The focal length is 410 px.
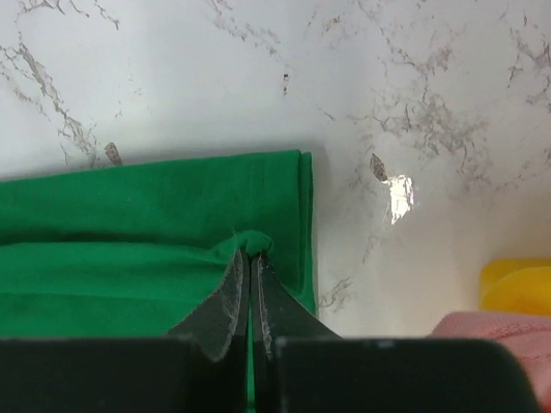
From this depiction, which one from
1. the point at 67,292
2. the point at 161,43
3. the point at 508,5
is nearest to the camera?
the point at 508,5

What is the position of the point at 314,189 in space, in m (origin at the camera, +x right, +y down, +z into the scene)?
(0.017, -0.007, 0.185)

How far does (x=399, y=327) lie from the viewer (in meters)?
0.191

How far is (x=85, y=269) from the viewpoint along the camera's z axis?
0.200 metres

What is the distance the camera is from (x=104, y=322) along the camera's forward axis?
0.688ft

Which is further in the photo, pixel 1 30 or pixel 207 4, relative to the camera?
pixel 1 30

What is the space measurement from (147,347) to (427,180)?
0.162m

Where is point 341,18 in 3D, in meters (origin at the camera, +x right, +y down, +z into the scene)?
(0.027, -0.078, 0.168)

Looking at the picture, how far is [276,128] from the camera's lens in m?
0.183

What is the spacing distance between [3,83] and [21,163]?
1.65 inches

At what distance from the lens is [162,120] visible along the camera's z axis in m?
0.192

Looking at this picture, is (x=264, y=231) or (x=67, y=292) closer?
(x=264, y=231)

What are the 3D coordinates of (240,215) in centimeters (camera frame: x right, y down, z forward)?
(-1.6, 0.4, 18.6)

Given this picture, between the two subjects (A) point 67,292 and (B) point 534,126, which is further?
(A) point 67,292

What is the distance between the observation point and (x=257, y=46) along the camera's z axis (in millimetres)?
176

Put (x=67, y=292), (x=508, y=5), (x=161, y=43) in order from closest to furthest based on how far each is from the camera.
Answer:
1. (x=508, y=5)
2. (x=161, y=43)
3. (x=67, y=292)

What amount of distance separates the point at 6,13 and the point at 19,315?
0.523 feet

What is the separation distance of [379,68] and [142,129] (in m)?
0.112

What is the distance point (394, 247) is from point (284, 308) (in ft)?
0.343

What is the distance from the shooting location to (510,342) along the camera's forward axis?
108 millimetres

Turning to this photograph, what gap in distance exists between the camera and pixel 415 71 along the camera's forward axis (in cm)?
16.7

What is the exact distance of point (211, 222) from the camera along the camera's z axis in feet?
0.619
